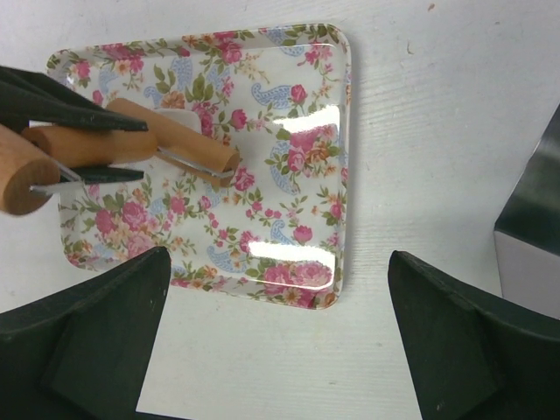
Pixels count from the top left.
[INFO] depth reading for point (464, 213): 0.26 meters
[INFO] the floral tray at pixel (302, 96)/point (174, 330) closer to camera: the floral tray at pixel (302, 96)
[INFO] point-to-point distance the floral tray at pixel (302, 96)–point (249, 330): 0.21 meters
